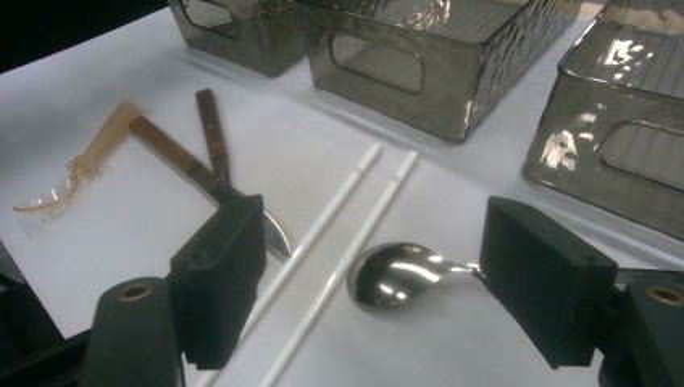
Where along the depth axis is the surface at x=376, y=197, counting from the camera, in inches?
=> 9.1
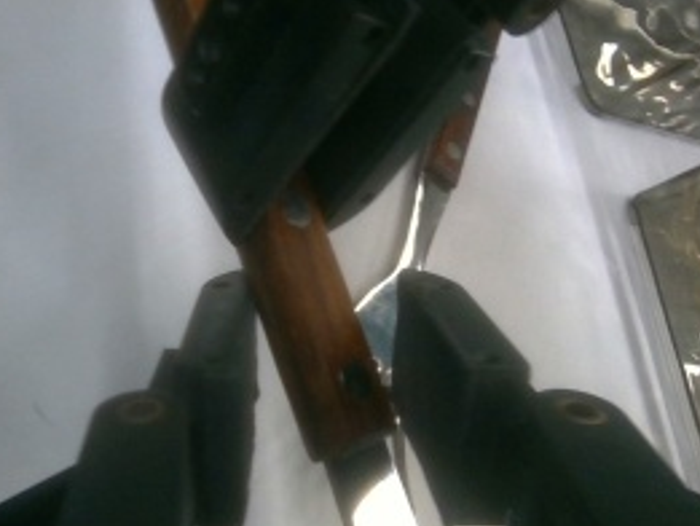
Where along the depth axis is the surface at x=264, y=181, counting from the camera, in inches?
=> 3.1
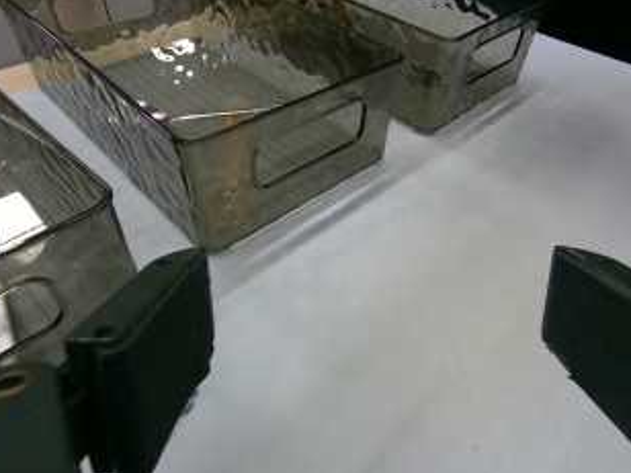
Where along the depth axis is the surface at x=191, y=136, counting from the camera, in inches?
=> 13.1
